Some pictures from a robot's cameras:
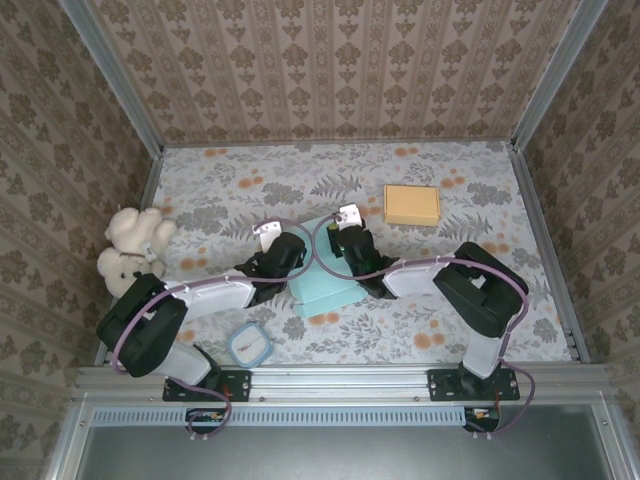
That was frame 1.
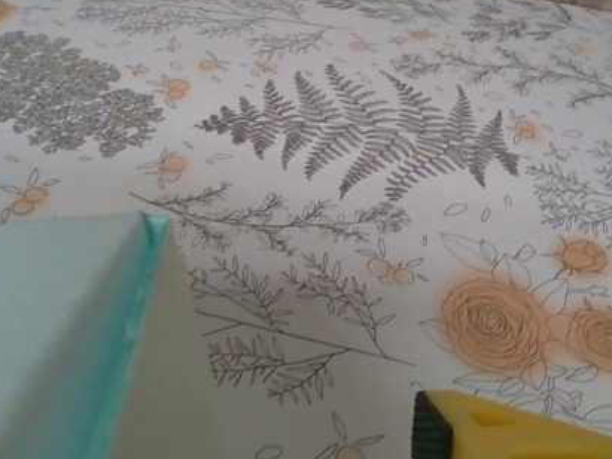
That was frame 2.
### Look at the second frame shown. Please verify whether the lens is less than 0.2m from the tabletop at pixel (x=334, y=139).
no

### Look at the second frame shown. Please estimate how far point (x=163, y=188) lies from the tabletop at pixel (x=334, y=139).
0.087m

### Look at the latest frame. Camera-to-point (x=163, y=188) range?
0.257m

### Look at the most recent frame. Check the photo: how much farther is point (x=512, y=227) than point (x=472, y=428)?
0.179m

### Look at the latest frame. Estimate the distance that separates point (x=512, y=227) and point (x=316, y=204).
0.087m

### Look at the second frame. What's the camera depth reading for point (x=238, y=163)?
0.270m

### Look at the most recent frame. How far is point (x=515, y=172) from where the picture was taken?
0.279m

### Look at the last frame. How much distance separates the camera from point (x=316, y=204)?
0.257m

